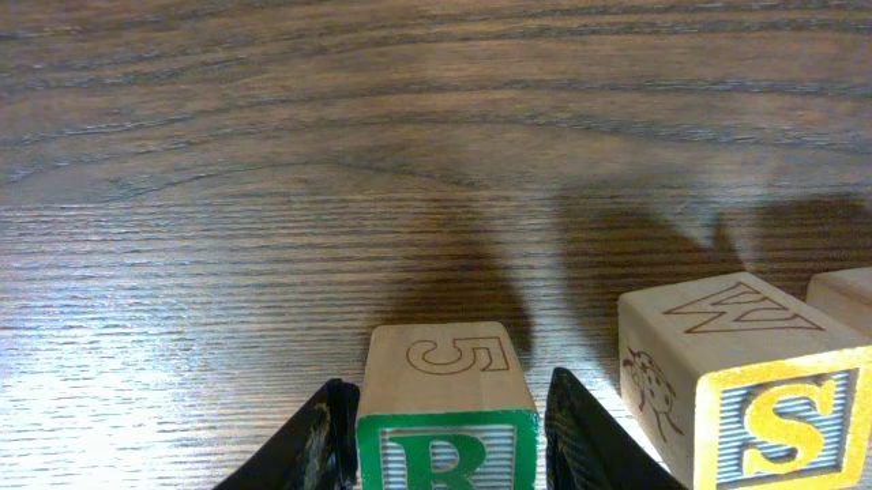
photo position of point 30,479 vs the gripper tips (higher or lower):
Lower.
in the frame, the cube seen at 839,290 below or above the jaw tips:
Above.
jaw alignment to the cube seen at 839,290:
Right: 8.7 centimetres and up: 2.2 centimetres.
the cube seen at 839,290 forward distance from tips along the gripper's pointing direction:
1.0 centimetres.
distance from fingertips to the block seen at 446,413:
2.3 centimetres.
